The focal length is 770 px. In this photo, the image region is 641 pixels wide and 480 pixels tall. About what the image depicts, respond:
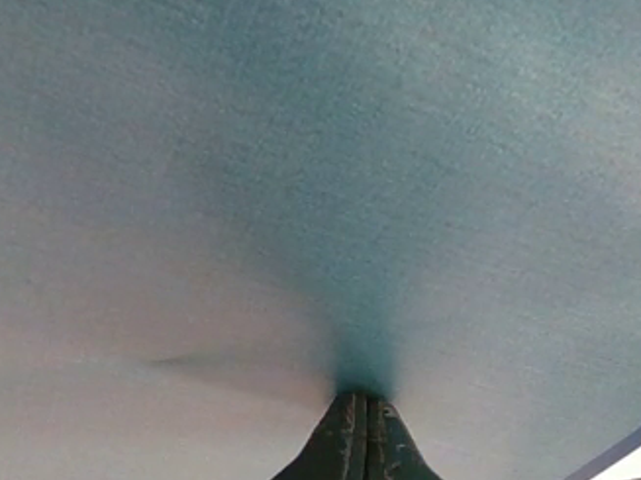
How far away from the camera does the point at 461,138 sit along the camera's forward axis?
99 mm

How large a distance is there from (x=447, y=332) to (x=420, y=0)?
0.060m

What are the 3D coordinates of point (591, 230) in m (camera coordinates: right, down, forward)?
(0.040, -0.001, 0.111)

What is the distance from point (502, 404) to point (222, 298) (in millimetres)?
60

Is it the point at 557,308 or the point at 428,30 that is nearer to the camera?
the point at 428,30

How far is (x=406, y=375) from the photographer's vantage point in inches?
5.38

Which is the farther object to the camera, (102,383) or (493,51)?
(102,383)

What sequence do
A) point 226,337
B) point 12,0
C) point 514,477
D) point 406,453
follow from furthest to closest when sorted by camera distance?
point 514,477
point 226,337
point 406,453
point 12,0

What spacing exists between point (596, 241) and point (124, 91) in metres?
0.069

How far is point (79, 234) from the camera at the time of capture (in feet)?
0.364

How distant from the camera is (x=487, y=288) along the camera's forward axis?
0.120m

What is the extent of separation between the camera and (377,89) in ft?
0.308

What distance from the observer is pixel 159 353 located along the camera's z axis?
0.131m

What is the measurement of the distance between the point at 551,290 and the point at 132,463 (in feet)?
0.303

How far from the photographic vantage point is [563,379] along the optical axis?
13.9 centimetres

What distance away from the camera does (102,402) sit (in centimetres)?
14.1

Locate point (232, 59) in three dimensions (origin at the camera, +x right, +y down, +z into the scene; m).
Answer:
(-0.010, -0.021, 0.091)

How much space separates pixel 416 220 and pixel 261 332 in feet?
0.113

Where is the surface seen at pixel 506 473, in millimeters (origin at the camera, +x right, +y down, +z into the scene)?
(42, 52, 165)

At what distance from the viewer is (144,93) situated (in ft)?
0.309

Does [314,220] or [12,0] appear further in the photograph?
[314,220]

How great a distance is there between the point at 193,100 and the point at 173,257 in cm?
2.8

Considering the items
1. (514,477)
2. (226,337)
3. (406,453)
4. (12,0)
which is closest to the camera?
(12,0)
